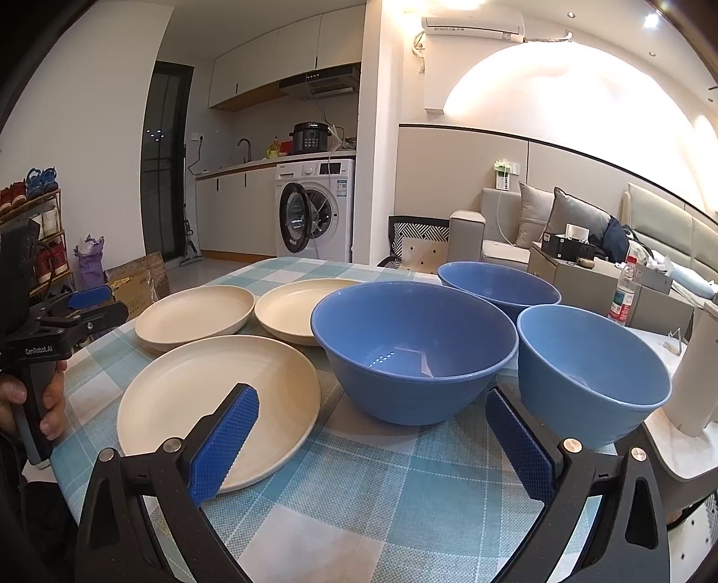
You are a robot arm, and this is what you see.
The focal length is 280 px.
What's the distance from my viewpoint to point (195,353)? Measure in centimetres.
About 26.0cm
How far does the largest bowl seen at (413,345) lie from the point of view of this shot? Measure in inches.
About 11.2in
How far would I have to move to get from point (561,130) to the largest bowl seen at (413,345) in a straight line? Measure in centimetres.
About 231.8cm
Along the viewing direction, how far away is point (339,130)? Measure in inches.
About 70.6in
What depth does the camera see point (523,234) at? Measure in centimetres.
About 160.3cm
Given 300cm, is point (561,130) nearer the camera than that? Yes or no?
Yes
